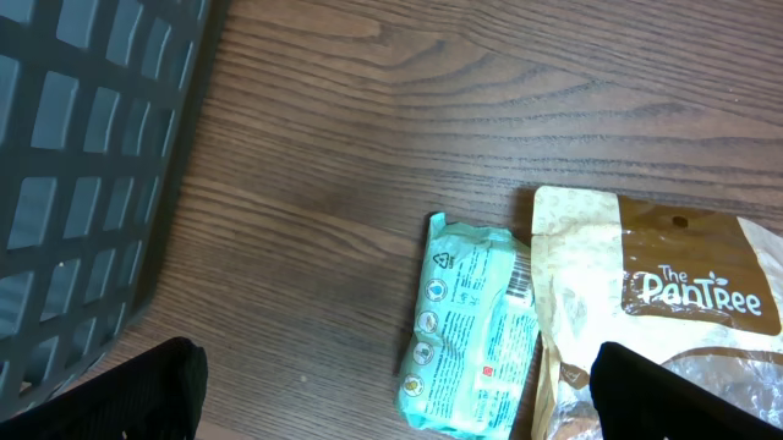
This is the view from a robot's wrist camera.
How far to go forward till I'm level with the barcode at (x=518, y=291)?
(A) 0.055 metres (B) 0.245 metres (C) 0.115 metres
(C)
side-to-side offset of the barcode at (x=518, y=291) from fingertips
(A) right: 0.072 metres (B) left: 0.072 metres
(A)
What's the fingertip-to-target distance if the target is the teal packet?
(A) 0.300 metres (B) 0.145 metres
(B)
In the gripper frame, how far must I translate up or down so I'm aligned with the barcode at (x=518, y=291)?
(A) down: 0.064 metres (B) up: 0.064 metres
(A)
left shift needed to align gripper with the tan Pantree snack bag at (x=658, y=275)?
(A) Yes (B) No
(B)
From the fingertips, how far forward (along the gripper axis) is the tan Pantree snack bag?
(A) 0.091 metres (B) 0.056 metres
(A)
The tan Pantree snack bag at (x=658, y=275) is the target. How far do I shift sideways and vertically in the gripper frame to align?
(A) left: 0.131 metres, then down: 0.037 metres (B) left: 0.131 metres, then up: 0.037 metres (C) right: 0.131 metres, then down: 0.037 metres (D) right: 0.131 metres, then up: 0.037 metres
(C)
